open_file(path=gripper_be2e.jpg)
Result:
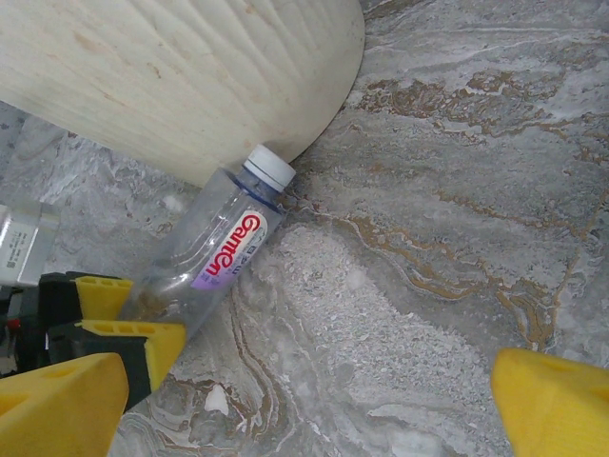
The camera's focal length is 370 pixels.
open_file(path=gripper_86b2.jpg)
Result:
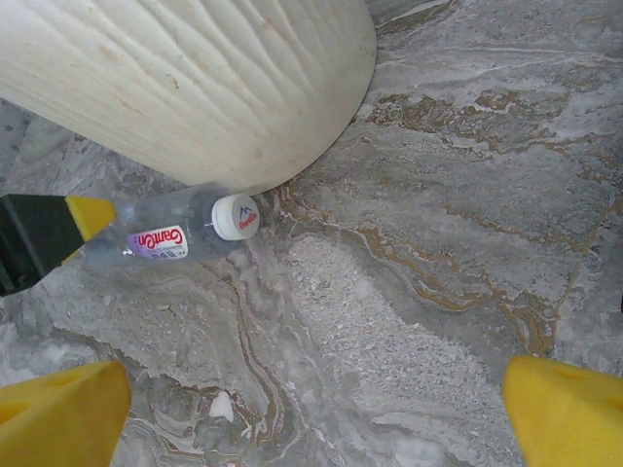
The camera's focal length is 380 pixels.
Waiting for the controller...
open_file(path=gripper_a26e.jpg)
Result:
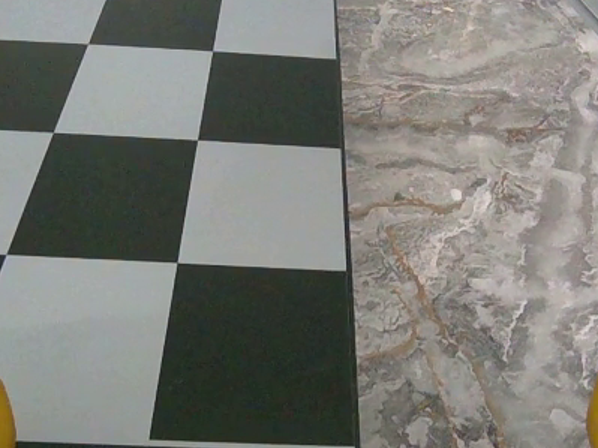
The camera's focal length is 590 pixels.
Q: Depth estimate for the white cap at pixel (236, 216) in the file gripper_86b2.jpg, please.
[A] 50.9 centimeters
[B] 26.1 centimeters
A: [B] 26.1 centimeters
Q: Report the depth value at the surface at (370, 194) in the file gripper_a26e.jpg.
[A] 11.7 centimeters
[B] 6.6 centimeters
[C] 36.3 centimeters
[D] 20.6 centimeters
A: [D] 20.6 centimeters
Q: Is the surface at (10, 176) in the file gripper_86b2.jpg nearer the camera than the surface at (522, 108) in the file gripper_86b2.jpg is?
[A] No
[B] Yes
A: [A] No
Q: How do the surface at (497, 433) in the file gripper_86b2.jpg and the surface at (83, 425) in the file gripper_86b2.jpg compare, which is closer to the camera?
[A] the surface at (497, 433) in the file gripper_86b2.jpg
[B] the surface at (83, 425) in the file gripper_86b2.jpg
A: [B] the surface at (83, 425) in the file gripper_86b2.jpg
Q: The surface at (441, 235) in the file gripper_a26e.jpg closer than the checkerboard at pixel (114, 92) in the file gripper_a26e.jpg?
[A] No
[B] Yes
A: [A] No
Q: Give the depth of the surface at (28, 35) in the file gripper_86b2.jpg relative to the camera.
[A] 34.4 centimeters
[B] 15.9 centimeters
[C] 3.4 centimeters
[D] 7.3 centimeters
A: [B] 15.9 centimeters
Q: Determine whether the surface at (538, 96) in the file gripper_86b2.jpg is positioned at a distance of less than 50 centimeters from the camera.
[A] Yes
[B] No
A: [A] Yes
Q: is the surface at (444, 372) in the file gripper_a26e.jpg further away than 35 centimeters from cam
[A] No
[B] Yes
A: [A] No
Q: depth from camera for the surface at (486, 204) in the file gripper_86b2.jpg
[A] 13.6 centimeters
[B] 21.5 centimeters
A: [B] 21.5 centimeters
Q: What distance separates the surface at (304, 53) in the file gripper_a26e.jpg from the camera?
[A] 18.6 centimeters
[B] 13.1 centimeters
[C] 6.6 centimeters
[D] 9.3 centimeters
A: [A] 18.6 centimeters
